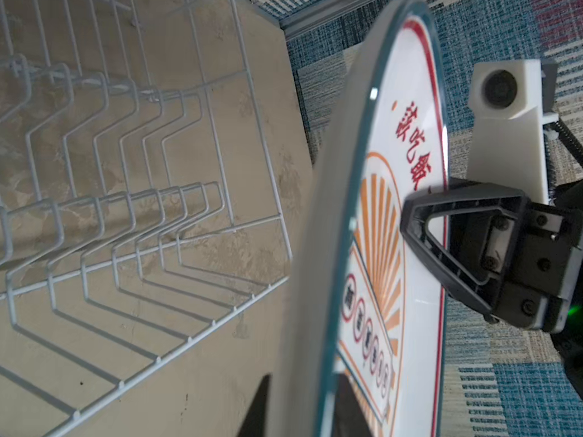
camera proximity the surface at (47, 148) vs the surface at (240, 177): The surface at (47, 148).
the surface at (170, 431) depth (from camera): 0.372 m.
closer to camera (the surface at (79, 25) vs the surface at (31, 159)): The surface at (31, 159).
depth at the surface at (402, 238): 0.175 m.
